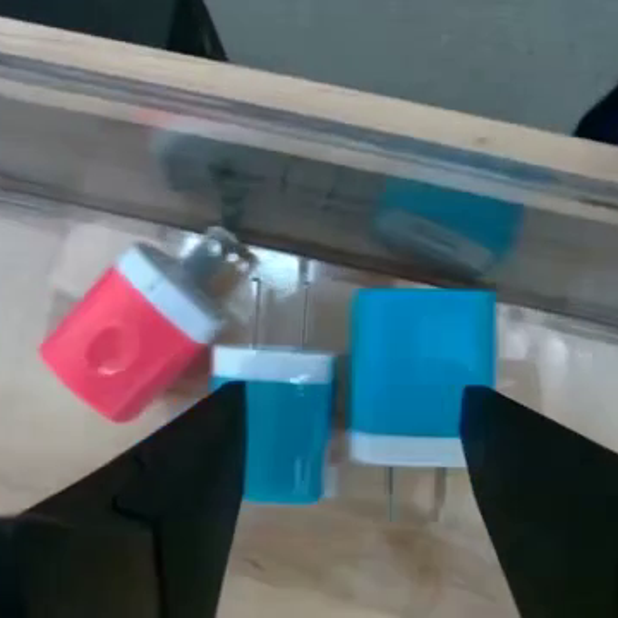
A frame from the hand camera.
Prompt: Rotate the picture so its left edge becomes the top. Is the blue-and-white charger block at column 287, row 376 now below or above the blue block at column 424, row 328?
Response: above

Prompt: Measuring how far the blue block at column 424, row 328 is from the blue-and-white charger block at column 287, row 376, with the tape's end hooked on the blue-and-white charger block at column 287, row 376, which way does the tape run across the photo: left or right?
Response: right

